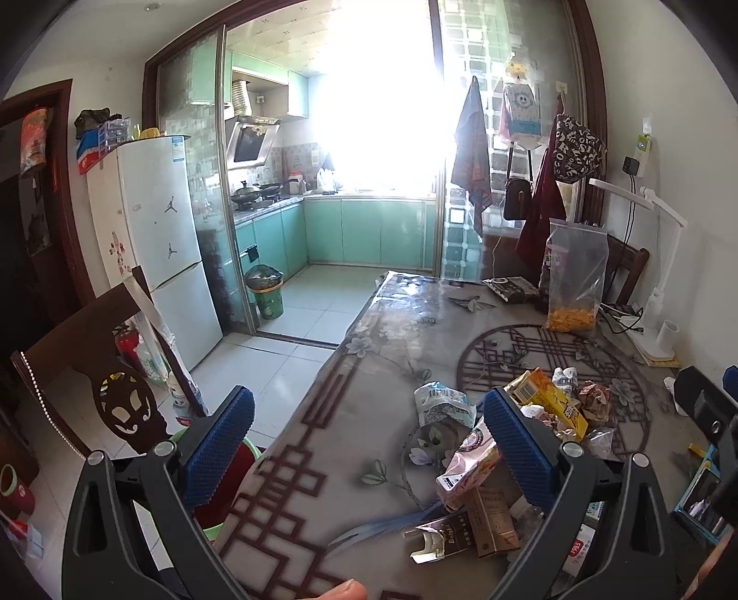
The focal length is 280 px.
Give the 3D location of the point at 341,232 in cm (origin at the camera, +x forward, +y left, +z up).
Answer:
(286.4, 29.7, 80.9)

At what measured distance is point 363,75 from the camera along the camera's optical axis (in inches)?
92.50

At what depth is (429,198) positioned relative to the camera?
8.013ft

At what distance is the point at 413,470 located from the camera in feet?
1.074

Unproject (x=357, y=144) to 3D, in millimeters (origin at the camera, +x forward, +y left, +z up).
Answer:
(2789, 139, 1858)

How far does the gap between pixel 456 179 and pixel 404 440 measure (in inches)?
42.42

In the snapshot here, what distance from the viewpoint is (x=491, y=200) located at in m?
1.091

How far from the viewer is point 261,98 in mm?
2298

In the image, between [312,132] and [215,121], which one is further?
[312,132]

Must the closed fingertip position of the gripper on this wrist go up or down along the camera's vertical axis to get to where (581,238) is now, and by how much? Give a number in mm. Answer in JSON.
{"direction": "up", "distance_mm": 211}

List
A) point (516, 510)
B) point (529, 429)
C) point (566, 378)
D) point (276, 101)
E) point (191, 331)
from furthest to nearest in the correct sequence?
point (276, 101) → point (191, 331) → point (566, 378) → point (516, 510) → point (529, 429)

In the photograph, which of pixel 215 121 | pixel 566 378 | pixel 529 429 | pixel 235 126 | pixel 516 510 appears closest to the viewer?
pixel 529 429

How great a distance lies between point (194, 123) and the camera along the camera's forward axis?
1.264m

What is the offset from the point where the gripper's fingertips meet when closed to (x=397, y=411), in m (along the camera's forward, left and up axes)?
(0.290, -0.043, -0.122)

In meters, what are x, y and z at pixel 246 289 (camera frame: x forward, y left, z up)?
(1.812, 0.846, 0.148)

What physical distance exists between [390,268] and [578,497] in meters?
2.911

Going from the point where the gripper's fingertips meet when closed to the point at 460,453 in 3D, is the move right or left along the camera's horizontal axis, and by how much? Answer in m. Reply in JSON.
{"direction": "right", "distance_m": 0.105}

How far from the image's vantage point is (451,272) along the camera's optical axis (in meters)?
1.354

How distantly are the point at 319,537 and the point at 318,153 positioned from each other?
3.473 meters

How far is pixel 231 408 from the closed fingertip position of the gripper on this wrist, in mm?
64

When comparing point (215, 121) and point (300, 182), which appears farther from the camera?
point (300, 182)

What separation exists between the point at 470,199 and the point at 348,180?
2.249 meters

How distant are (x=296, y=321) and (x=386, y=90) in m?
2.591

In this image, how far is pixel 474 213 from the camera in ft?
3.669

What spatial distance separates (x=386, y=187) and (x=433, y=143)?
0.715 metres

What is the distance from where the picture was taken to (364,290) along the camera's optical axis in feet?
8.245

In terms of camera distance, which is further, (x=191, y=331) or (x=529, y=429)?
(x=191, y=331)
